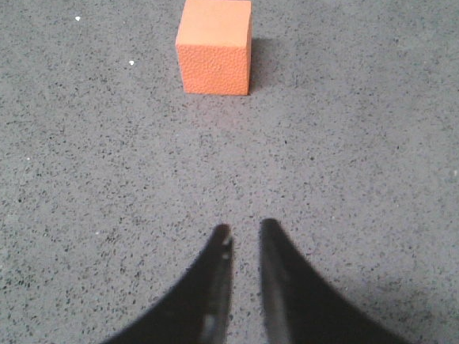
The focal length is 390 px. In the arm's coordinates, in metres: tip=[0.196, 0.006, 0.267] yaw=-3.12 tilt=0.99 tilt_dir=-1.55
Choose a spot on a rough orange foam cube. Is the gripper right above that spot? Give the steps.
Rough orange foam cube: at (214, 37)
Spot straight below the gripper: below the picture
Error right in the picture ≈ -0.029 m
Error up in the picture ≈ 0.221 m
Picture right, in the arm's axes = (cos(yaw), sin(yaw)) = (cos(-3.12), sin(-3.12)) = (-1.000, -0.022)
Picture up, in the arm's axes = (-sin(yaw), cos(yaw)) = (0.022, -1.000)
Move = error right * picture right + error up * picture up = -0.029 * (-1.000, -0.022) + 0.221 * (0.022, -1.000) = (0.034, -0.220) m
Target = tip + move = (0.196, 0.006) + (0.034, -0.220) = (0.230, -0.214) m
Distance to move = sqrt(0.034^2 + (-0.220)^2) = 0.223 m
Lined up (within 0.02 m)? 0.223 >= 0.02, so no
